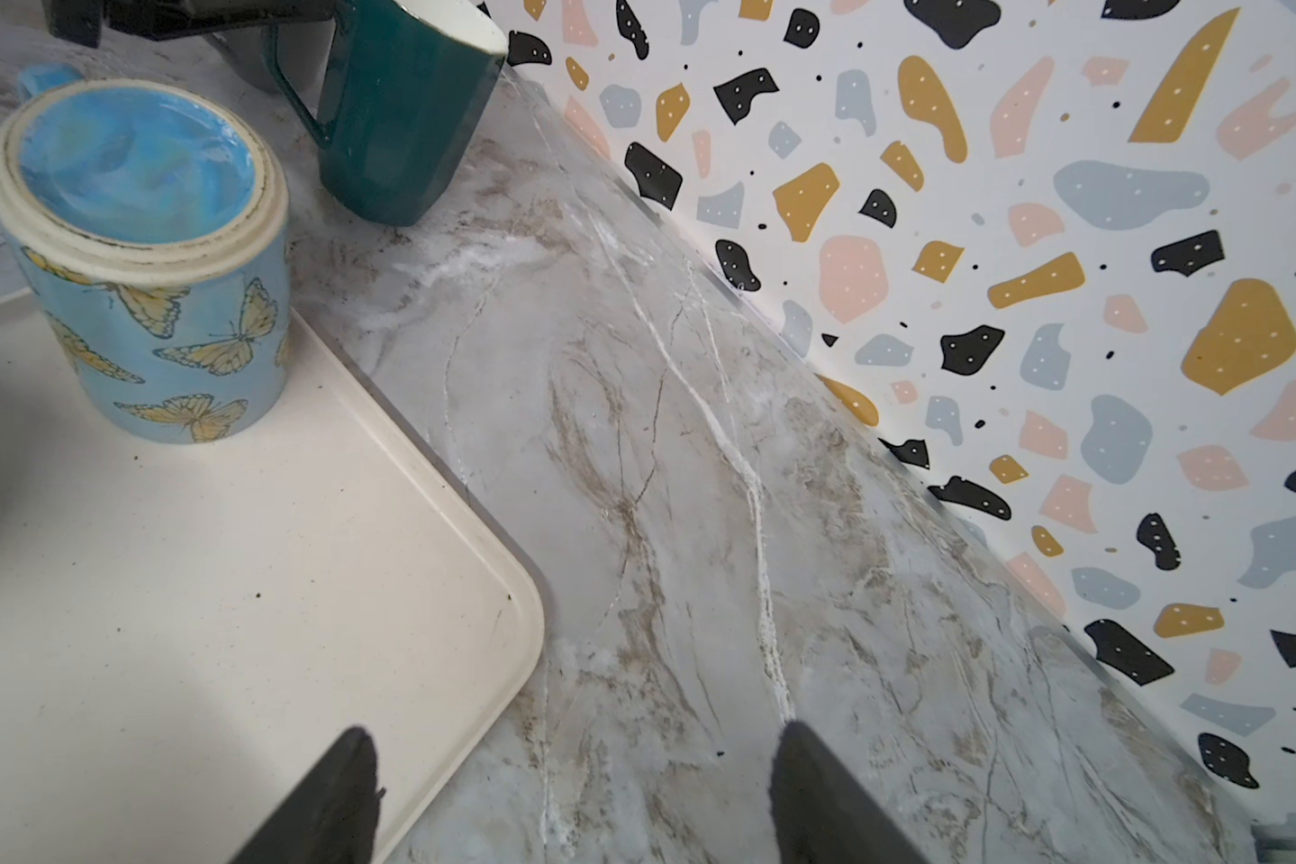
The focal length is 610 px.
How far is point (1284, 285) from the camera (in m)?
0.32
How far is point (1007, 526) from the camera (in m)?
0.47
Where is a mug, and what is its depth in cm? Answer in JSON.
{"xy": [131, 180], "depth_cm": 19.7}
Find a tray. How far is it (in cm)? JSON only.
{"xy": [5, 788], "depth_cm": 20.3}
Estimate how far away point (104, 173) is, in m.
0.19
